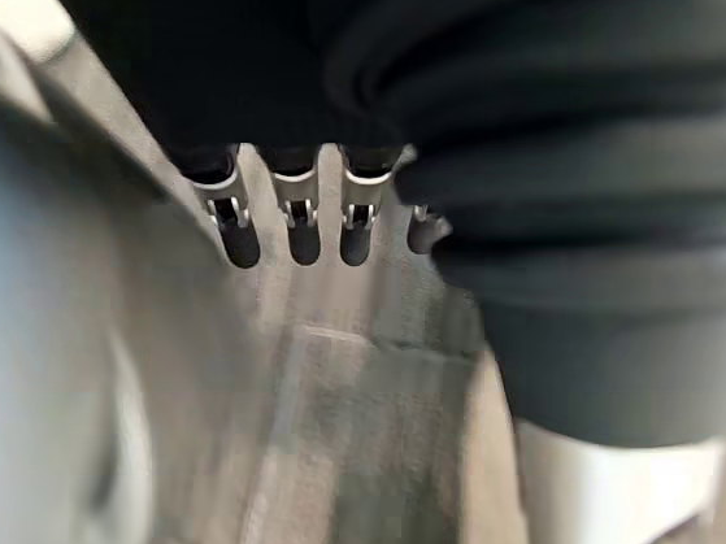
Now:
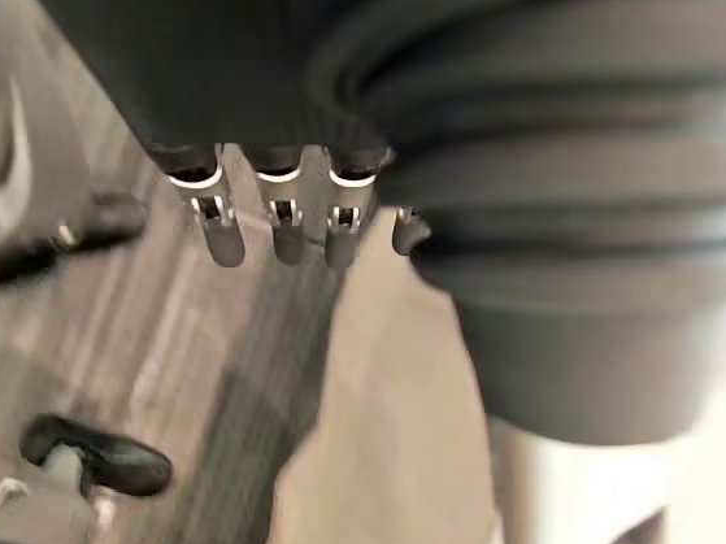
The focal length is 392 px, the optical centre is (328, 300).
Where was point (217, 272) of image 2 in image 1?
[317, 392]
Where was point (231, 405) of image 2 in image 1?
[352, 542]
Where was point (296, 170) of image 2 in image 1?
on the gripper
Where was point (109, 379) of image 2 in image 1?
[223, 528]
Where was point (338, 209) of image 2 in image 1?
on the gripper
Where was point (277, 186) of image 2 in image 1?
on the gripper
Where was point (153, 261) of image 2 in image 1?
[253, 392]
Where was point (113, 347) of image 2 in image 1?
[223, 491]
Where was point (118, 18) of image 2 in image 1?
on the gripper
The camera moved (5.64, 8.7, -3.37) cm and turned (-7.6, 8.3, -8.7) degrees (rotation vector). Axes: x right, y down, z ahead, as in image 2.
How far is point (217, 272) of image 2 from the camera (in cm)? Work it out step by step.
In image 1: (317, 392)
Lens distortion: small
With the camera's turn undone = (317, 392) rotated by (7.6, -8.3, 8.7) degrees = (251, 333)
Parallax in y = 333 - 272 = 61 px
Pixels from centre = 333 - 300 = 33 px
Depth = (focal length * move down - pixels from centre * move ahead) / parallax = (392 * 8.7 - 33 * (-3.37)) / 61 = (3410.4 - (-111.21)) / 61 = 3521.61 / 61 = 57.7 cm
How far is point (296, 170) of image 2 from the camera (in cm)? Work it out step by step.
In image 1: it moves with the camera, so can't triangulate
Estimated depth ~ 14.4 cm
